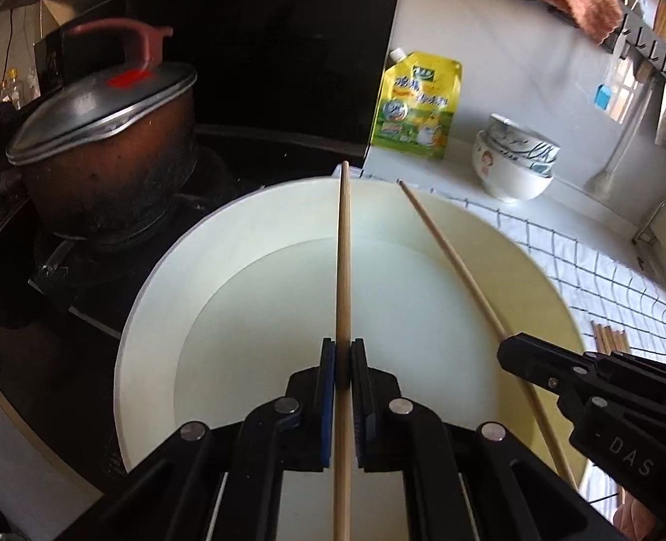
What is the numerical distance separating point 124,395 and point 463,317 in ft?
0.779

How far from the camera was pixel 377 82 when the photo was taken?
350 millimetres

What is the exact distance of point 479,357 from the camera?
203 millimetres

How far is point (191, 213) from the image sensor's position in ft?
0.809

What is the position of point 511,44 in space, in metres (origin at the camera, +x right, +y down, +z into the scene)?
(0.273, -0.354, 0.303)

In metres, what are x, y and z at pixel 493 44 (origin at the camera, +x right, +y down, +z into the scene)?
(0.244, -0.352, 0.314)

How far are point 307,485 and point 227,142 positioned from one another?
0.457 meters

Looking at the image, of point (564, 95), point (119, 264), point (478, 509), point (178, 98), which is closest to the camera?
point (478, 509)

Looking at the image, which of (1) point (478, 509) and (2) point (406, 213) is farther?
(2) point (406, 213)

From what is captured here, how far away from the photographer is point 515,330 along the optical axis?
218mm

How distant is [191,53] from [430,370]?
0.536 metres

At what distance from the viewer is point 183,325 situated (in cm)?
18.2

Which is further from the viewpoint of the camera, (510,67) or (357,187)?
(510,67)

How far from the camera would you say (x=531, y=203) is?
0.426 metres

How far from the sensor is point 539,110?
14.32 inches

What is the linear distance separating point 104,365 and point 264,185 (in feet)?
0.885

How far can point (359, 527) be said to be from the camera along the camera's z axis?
12.2 cm
